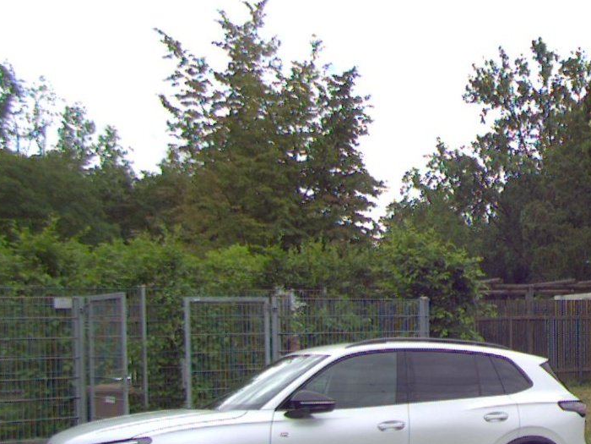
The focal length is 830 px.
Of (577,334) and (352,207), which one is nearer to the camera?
(577,334)

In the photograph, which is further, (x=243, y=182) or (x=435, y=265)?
(x=243, y=182)

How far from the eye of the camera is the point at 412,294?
11670mm

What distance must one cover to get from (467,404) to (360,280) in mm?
6266

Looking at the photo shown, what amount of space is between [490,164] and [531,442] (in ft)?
180

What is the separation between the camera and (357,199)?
2581 centimetres

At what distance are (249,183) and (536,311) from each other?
10.2 m

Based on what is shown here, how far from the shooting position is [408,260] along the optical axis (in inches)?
466

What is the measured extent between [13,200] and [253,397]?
64.7 metres

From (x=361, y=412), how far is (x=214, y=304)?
6312 mm

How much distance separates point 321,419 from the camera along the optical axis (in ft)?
19.7

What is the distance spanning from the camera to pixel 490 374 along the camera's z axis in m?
6.80

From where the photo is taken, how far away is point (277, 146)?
26173 millimetres

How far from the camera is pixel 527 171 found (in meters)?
60.5

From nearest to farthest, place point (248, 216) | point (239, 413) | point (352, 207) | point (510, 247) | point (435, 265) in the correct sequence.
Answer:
point (239, 413)
point (435, 265)
point (248, 216)
point (352, 207)
point (510, 247)

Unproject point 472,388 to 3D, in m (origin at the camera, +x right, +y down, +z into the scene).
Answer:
(1.40, 1.27, 6.53)

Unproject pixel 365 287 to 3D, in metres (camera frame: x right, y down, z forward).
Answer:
(1.08, 0.94, 12.93)

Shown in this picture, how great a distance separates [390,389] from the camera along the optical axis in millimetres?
6308

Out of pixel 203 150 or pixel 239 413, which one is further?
pixel 203 150

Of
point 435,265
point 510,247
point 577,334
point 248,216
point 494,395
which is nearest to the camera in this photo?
point 494,395

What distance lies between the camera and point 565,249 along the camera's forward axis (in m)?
29.5

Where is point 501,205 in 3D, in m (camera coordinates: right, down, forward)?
(15.90, -1.50, 63.83)

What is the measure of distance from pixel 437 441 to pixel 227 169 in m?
20.3
